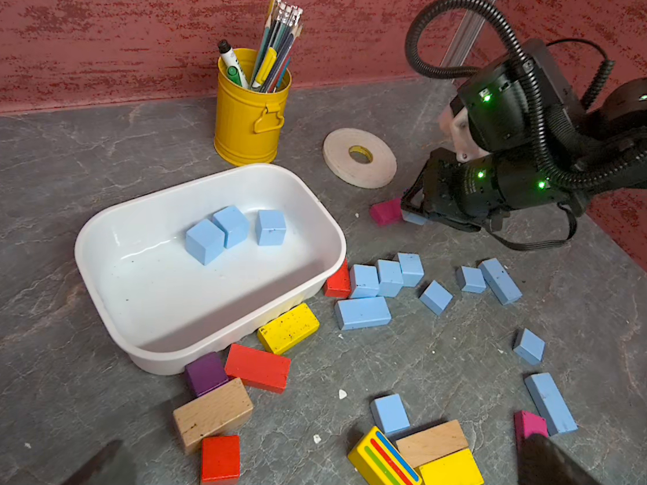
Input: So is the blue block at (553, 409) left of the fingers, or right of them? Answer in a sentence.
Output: The side of the gripper that the blue block at (553, 409) is on is the right.
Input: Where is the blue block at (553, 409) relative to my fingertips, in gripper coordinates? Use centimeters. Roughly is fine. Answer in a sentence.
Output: Using the gripper's own axes, the move from the fingertips to the blue block at (553, 409) is 25 centimeters to the right, 27 centimeters down and 24 centimeters forward.
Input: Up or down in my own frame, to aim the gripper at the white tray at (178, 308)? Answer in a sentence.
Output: For pointing at the white tray at (178, 308), the required vertical shift in the gripper's own frame is down.
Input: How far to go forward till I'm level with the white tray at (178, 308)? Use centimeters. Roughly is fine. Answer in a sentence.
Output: To be level with the white tray at (178, 308), the gripper must still advance 26 centimeters.
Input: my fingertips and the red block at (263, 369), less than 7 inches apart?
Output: no
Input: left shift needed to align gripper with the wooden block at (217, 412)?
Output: yes
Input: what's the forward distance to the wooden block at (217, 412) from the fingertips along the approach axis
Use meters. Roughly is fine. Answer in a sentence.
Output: Along the gripper's pointing direction, the wooden block at (217, 412) lies ahead of the fingertips by 0.17 meters.
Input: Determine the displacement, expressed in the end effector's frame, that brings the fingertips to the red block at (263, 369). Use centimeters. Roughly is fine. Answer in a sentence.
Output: Using the gripper's own axes, the move from the fingertips to the red block at (263, 369) is 6 centimeters to the left, 19 centimeters down and 22 centimeters forward.
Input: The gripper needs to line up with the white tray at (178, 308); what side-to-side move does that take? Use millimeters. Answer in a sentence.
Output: The arm's lateral step to align the jaws with the white tray at (178, 308) is 151 millimeters to the left.
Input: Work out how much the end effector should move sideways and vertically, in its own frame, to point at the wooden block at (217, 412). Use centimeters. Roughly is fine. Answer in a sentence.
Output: The alignment correction needed for the wooden block at (217, 412) in the tool frame is 9 centimeters to the left and 18 centimeters down.
